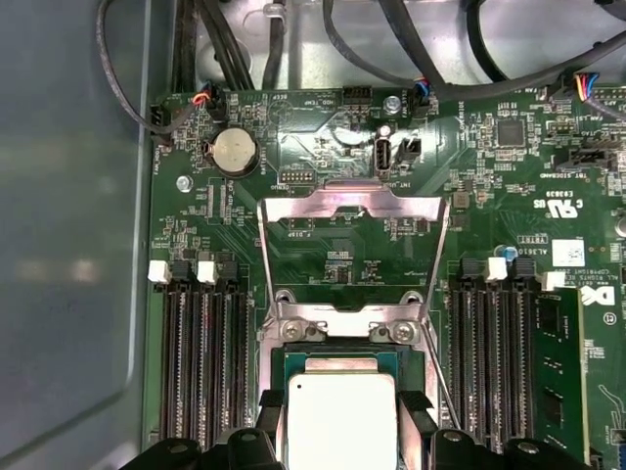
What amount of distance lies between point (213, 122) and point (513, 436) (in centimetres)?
18.7

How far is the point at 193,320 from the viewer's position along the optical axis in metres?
0.17

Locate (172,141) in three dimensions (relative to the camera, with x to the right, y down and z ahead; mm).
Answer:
(-65, -46, 179)

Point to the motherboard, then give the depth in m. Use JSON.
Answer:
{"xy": [489, 196], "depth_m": 0.168}

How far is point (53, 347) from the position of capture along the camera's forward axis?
0.396 feet

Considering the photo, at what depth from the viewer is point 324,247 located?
0.17 meters

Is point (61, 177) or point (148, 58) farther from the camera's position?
point (148, 58)

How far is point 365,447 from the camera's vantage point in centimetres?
14.0

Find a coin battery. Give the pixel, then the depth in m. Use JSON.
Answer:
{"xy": [233, 151], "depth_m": 0.171}

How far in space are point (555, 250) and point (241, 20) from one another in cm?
18.9

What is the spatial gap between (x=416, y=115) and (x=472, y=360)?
107 mm

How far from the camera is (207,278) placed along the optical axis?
0.511 feet

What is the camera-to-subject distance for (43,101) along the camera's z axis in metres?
0.12

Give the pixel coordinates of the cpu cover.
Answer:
[323,208]

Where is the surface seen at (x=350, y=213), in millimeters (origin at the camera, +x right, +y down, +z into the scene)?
(16, -12, 169)

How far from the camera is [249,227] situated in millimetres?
174

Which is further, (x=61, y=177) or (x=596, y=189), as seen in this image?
(x=596, y=189)

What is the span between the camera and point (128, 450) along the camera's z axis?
164 millimetres

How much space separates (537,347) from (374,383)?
0.07 meters
